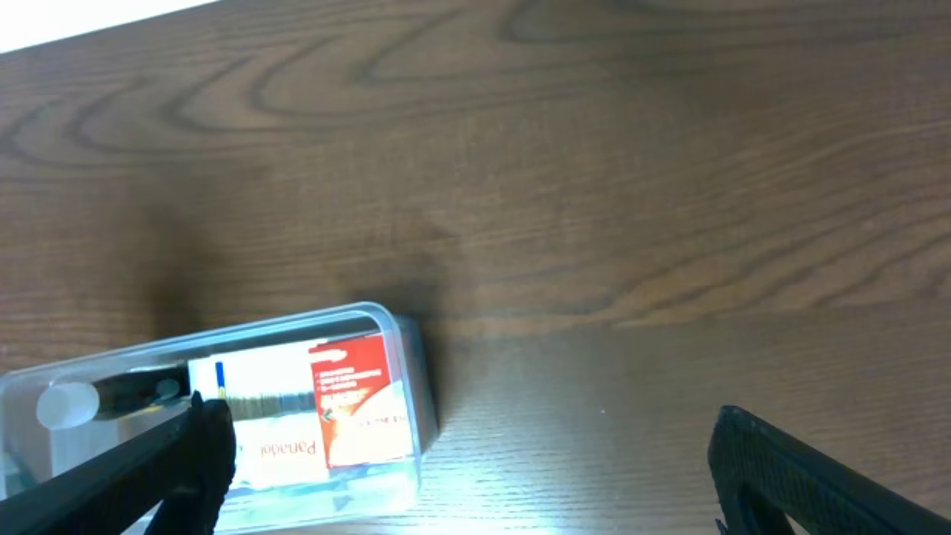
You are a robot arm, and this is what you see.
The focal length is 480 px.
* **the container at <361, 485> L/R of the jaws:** left
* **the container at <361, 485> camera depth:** 0.349 m
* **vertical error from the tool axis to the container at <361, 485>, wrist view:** 0.219 m down
